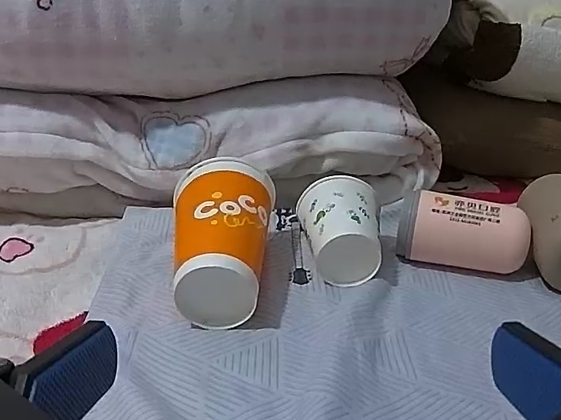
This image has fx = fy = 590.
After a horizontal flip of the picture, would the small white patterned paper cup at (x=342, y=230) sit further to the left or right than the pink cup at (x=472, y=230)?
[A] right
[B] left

A

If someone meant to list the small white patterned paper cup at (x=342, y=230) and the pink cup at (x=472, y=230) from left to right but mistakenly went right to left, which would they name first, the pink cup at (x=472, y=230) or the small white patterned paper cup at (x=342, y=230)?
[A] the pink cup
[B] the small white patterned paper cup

A

